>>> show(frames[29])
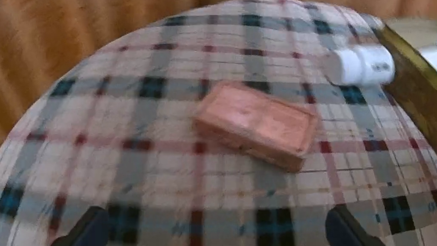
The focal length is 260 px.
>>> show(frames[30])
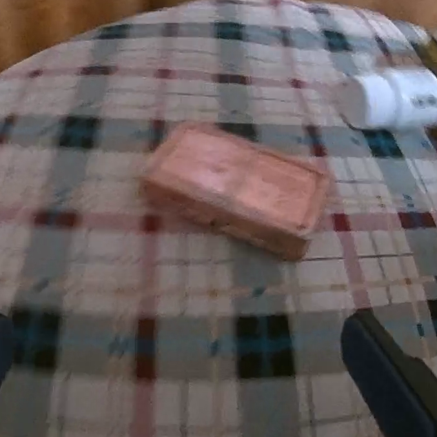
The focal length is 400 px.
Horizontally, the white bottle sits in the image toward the right.
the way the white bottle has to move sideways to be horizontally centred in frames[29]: left.
